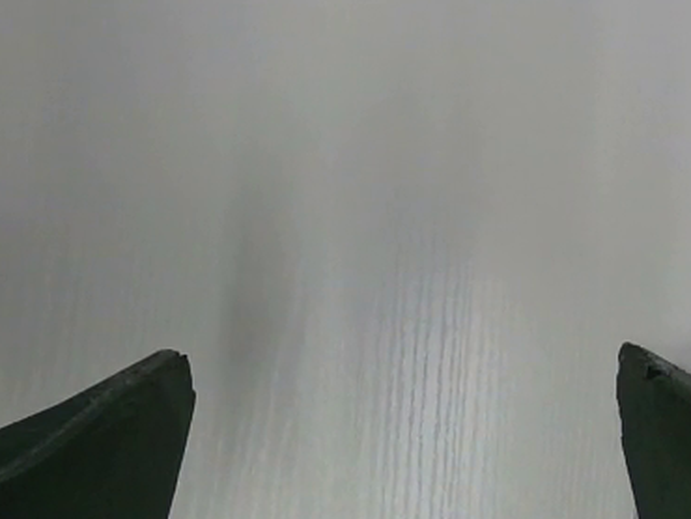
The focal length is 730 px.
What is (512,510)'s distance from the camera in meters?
0.259

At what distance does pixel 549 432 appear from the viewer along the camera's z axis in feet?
0.867

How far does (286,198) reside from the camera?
241 millimetres

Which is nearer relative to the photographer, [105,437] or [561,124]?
[105,437]

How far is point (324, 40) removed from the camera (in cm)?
24.7

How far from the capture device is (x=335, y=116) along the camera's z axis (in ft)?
0.809

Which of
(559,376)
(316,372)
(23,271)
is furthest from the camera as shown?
(559,376)

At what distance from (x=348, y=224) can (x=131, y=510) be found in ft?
0.469

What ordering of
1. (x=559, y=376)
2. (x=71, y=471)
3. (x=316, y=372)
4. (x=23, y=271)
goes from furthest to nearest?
(x=559, y=376), (x=316, y=372), (x=23, y=271), (x=71, y=471)

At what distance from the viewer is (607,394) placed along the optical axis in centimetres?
27.1

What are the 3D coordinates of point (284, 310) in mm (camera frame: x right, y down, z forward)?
(-20, 17, 240)

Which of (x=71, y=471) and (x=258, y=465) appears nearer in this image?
(x=71, y=471)

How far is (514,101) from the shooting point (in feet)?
0.868

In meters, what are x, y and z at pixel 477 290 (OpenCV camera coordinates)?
(0.047, 0.011, 0.258)

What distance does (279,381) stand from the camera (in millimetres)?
239

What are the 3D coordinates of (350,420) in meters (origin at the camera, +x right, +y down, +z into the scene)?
(0.002, 0.054, 0.244)

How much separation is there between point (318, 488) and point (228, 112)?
12.6cm

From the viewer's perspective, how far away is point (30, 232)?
0.726 ft

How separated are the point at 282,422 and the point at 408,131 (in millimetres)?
107

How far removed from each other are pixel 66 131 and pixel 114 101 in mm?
17

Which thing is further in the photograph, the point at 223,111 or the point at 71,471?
the point at 223,111

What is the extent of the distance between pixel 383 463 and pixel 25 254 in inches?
5.16

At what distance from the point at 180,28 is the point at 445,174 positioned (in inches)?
3.92
